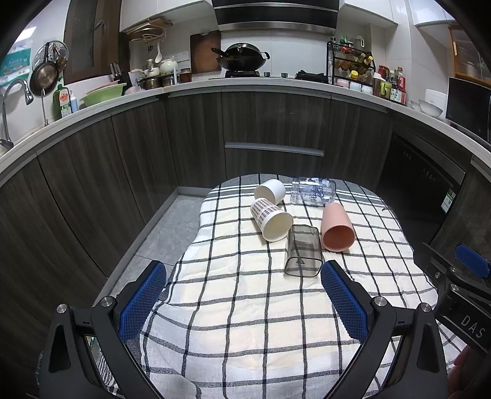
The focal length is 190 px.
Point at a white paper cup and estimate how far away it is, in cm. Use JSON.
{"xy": [273, 222], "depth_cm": 38.2}
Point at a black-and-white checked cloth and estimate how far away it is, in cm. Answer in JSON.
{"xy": [234, 327], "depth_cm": 25.8}
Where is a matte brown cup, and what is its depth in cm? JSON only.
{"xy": [333, 218], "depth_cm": 37.4}
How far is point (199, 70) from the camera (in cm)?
128.0
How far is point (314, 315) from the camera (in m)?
0.27
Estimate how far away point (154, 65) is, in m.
1.17
